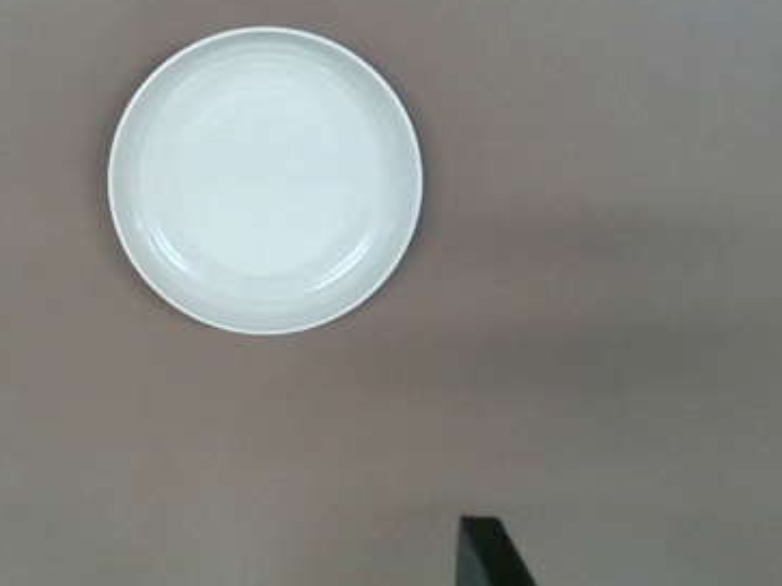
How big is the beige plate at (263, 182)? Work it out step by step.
Real size ~ 20.1 cm
Opposite edges: (106, 182), (423, 182)
Size in pixels = 423 - 106 = 317 px
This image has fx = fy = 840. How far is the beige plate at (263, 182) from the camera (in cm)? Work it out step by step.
Distance = focal length * real size / size in pixels = 840 * 20.1 / 317 = 53.3 cm
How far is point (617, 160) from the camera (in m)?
0.549
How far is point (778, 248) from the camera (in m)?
0.565
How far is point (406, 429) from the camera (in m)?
0.597
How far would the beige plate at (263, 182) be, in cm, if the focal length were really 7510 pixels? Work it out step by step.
Distance = focal length * real size / size in pixels = 7510 * 20.1 / 317 = 476.2 cm
